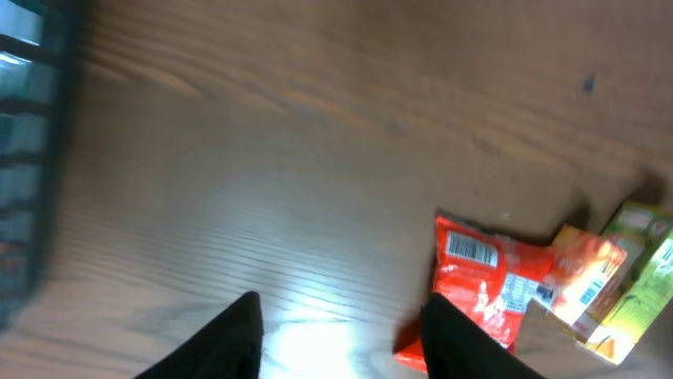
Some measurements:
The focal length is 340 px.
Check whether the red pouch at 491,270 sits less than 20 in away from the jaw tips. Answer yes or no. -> yes
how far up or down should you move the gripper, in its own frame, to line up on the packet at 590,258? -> down by 3.9 in
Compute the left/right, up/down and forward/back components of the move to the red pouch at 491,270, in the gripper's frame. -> right by 5.1 in / down by 4.5 in / forward by 6.2 in
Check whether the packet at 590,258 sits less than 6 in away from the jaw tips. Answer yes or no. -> no
